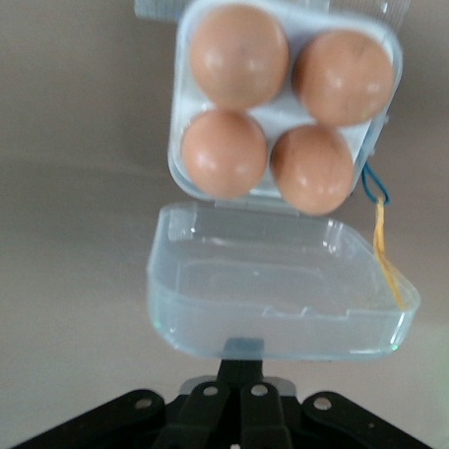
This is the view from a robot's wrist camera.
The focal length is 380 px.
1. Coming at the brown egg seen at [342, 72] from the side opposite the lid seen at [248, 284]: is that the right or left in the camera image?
right
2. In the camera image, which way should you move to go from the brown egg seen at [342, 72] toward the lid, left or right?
left
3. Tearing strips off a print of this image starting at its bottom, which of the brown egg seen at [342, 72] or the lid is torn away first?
the lid
